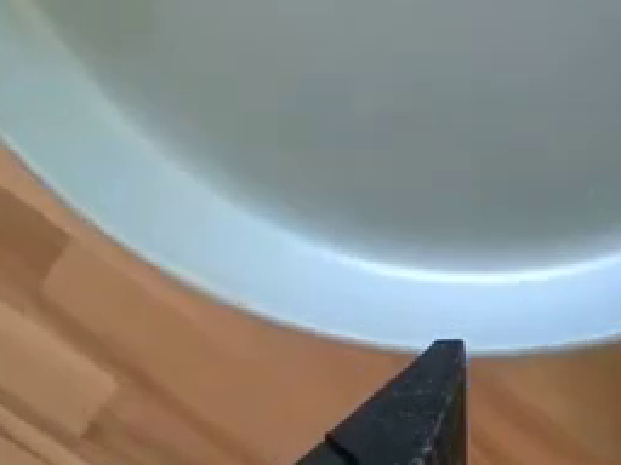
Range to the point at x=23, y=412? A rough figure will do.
15 inches
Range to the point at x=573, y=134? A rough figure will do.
6 inches
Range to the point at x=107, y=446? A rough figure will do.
15 inches
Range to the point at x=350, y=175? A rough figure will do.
6 inches
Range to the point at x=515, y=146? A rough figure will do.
6 inches
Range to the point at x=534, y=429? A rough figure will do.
13 inches
